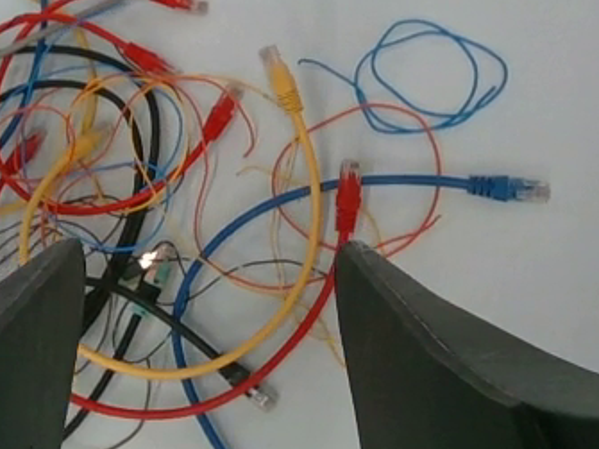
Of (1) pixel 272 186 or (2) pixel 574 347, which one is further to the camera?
(1) pixel 272 186

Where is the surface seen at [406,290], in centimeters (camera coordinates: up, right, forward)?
(-1.0, 1.7, 11.5)

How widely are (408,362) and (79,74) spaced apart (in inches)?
18.83

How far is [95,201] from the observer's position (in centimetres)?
48.7

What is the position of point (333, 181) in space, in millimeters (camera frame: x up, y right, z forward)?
(27, 20, 446)

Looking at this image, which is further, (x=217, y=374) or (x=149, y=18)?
(x=149, y=18)

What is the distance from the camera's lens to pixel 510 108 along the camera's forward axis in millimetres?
437

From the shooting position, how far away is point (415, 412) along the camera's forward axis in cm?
9.5

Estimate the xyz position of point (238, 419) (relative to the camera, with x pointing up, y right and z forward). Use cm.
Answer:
(-11.7, -3.8, 43.0)

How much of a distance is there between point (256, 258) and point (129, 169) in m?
0.116

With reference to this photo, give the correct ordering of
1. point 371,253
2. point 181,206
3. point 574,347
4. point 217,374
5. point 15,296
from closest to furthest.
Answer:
point 15,296 → point 371,253 → point 574,347 → point 217,374 → point 181,206

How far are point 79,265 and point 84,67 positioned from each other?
0.417 meters

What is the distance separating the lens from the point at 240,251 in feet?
1.488

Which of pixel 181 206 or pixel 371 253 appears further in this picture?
pixel 181 206

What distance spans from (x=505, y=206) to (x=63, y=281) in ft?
1.123

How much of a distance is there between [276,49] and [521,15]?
159 millimetres

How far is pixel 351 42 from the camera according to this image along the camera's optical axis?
47.3cm

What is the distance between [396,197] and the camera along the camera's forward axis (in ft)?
1.445

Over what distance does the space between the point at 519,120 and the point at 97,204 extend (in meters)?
0.284

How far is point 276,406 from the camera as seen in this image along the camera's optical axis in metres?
0.428

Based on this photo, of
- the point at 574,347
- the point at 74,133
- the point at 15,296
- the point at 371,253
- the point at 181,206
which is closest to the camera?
the point at 15,296

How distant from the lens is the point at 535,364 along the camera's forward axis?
87 millimetres

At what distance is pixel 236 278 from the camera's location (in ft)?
1.451
